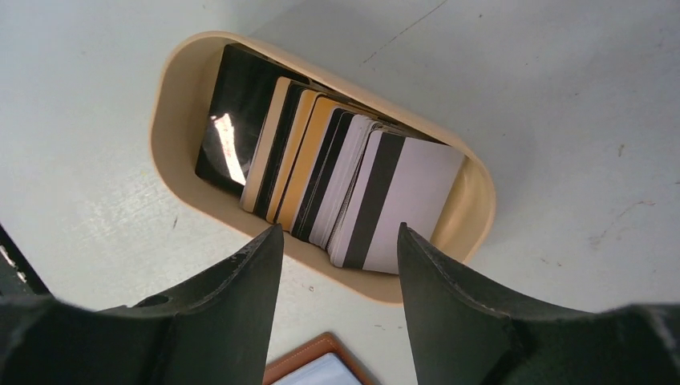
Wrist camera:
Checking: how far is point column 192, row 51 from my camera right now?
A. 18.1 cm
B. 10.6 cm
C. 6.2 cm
A
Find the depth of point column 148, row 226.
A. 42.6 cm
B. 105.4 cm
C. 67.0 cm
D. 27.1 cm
D
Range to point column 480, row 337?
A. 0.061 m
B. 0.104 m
A
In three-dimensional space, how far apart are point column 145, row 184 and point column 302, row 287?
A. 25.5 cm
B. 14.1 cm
B
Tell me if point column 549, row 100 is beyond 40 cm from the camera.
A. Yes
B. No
B
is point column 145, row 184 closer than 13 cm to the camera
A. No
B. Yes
A
